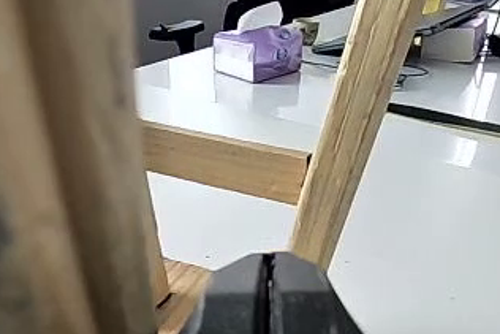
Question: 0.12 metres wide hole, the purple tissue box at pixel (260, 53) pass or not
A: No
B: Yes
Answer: B: Yes

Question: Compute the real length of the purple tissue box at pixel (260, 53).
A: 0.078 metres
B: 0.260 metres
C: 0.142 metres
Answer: C: 0.142 metres

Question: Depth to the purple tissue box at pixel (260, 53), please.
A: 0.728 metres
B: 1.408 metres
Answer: A: 0.728 metres

